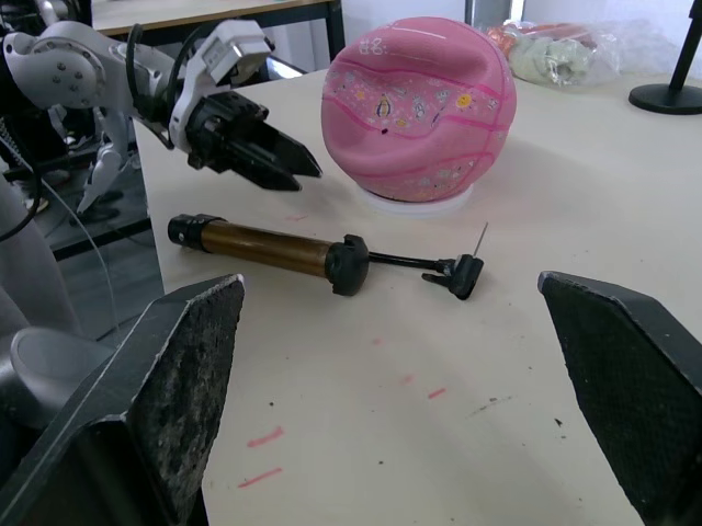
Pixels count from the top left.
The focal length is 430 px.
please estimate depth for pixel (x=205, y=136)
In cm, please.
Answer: 34.3 centimeters
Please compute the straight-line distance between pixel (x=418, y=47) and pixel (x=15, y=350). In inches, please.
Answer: 16.4 inches
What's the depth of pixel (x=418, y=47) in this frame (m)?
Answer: 0.345 meters
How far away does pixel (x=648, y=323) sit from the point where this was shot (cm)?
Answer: 7.0 centimeters
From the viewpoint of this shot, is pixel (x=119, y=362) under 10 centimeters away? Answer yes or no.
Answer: Yes
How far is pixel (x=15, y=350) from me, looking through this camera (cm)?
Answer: 35.2 centimeters
